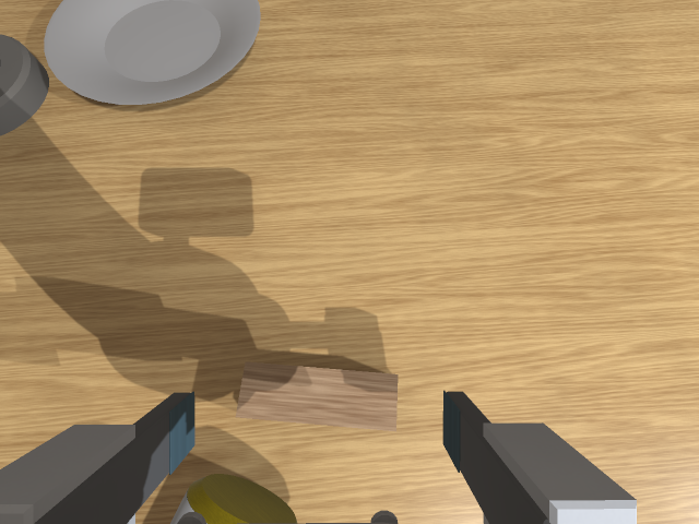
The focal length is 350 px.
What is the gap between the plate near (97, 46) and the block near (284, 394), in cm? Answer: 19.2 centimeters.
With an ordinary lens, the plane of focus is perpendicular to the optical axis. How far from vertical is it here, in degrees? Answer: 70°.
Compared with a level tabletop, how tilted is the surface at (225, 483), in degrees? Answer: 90°.
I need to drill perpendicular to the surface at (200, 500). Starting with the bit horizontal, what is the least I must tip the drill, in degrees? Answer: 33°.
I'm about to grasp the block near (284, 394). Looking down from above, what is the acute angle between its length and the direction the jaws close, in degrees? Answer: 5°.
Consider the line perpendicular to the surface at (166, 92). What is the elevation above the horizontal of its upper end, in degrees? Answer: 70°.
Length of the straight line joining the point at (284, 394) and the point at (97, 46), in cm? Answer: 31.2 centimeters.
